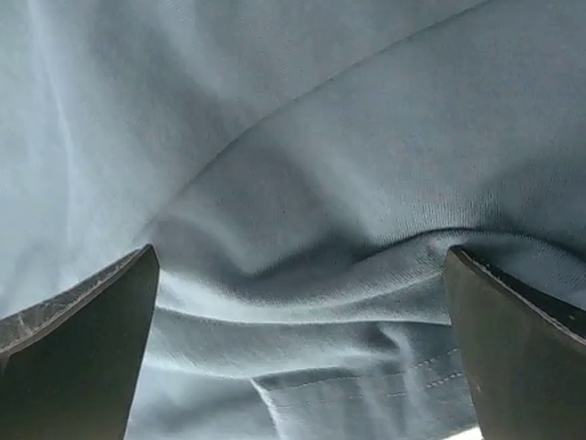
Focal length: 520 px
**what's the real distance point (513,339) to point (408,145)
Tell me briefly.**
~4.9 cm

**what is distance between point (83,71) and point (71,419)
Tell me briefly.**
Looks like 9.6 cm.

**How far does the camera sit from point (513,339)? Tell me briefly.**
Roughly 10.3 cm from the viewpoint.

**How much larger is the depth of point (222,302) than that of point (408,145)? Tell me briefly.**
About 4.3 cm.

